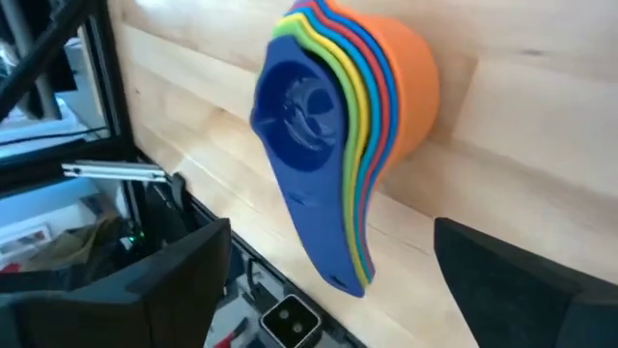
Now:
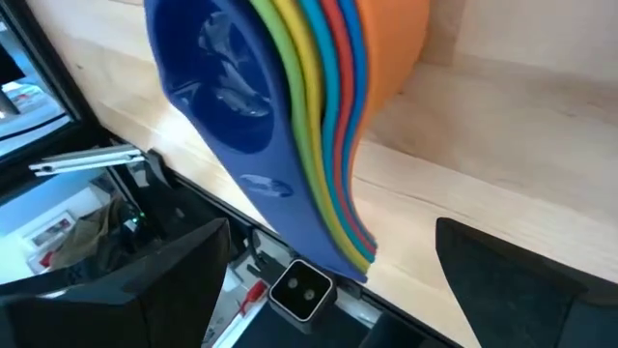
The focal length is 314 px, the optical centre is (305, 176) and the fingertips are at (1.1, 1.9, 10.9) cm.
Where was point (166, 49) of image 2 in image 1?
[263, 93]
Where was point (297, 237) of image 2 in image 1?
[318, 244]
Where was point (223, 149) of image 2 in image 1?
[282, 166]
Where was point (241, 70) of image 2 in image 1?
[310, 116]
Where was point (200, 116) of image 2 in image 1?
[271, 142]
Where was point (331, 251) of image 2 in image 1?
[344, 259]
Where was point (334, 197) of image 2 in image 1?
[356, 215]
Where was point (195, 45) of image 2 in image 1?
[283, 94]
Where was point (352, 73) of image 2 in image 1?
[388, 125]
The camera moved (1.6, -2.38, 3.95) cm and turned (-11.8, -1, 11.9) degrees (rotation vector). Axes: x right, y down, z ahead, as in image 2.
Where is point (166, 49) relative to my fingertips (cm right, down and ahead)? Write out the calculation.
Same point in image 1: (263, 93)
Lens distortion: small
Corrected for the turn = (263, 93) rotated by (11.8, 1, -11.9) degrees = (241, 31)
Parallax in x = 241 - 166 = 75 px
Pixels from centre = 241 - 305 = -64 px
Depth = (focal length × move right - pixels from centre × move ahead) / parallax = (314 × 1.6 - (-64) × 3.95) / 75 = (502.4 - (-252.8)) / 75 = 755.2 / 75 = 10.1 cm
Right of the camera = (x - centre x) × depth / focal length = (166 - 305) × 10.1 / 314 = -4.5 cm
Down from the camera = (y - centre y) × depth / focal length = (49 - 176) × 10.1 / 314 = -4.1 cm
From the fingertips = (right, down, depth) - fingertips = (-4.5, -4.1, 10.1) - (1.1, 1.9, 10.9) = (-5.6, -6.0, -0.8) cm
Between the fingers? no
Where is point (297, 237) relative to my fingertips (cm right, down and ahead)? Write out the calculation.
Same point in image 1: (318, 244)
Lens distortion: small
Corrected for the turn = (318, 244) rotated by (11.8, 1, -11.9) degrees = (330, 174)
Parallax in y = 174 - 237 = -63 px
Pixels from centre = 174 - 176 = -2 px
Depth = (focal length × move down - pixels from centre × move ahead) / parallax = (314 × (-2.38) - (-2) × 3.95) / (-63) = (-747.32 - (-7.9)) / (-63) = -739.42 / (-63) = 11.7 cm
Right of the camera = (x - centre x) × depth / focal length = (297 - 305) × 11.7 / 314 = -0.3 cm
Down from the camera = (y - centre y) × depth / focal length = (237 - 176) × 11.7 / 314 = 2.3 cm
From the fingertips = (right, down, depth) - fingertips = (-0.3, 2.3, 11.7) - (1.1, 1.9, 10.9) = (-1.4, 0.4, 0.8) cm
Between the fingers? maybe
